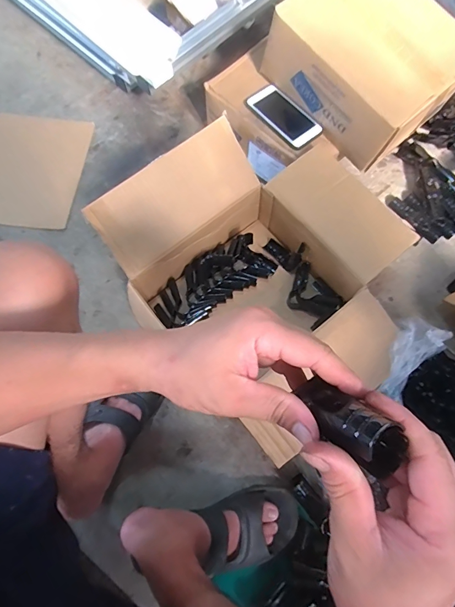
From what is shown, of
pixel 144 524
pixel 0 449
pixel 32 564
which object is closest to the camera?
pixel 0 449

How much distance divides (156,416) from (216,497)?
0.179 m

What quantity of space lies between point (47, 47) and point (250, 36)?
0.540m

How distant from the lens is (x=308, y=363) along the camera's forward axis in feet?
0.839

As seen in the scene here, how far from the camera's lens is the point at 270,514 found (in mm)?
646

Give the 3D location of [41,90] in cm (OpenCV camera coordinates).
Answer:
(-47.1, -53.8, 97.6)

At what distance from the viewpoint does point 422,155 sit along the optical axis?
918 millimetres

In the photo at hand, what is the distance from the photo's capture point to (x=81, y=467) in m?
0.575

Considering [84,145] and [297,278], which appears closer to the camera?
[297,278]

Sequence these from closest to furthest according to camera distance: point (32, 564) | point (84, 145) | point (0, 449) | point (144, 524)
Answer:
point (0, 449), point (32, 564), point (144, 524), point (84, 145)

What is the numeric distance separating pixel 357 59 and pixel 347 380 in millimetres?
687

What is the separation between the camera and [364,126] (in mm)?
715

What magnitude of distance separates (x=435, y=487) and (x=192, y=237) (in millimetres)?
573

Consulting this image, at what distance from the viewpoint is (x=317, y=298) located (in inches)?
29.67

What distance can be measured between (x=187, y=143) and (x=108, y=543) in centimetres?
69.4

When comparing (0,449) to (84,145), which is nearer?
(0,449)

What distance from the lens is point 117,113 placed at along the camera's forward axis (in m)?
0.953

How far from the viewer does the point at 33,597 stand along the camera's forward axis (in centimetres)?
39.7

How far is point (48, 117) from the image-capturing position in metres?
0.956

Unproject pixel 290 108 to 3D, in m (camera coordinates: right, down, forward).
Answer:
(0.139, -0.429, 0.849)

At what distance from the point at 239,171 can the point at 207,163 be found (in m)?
0.062

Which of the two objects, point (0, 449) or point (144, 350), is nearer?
point (144, 350)

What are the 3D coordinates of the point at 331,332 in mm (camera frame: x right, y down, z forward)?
(171, 48, 636)
